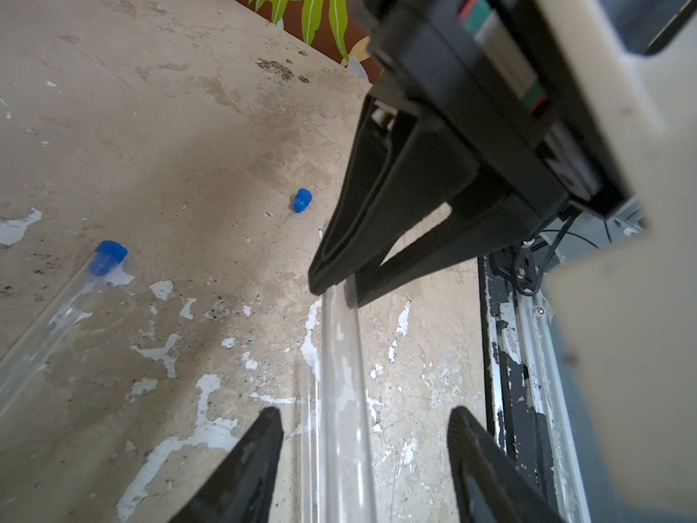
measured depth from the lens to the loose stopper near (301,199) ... 30.4 centimeters
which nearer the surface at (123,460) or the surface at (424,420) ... the surface at (123,460)
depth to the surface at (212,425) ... 18.4 centimeters
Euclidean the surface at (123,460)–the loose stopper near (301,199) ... 22.3 centimeters
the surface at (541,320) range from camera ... 35.1 centimeters
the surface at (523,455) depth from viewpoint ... 24.4 centimeters
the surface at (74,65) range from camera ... 31.2 centimeters
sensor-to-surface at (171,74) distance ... 36.1 centimeters
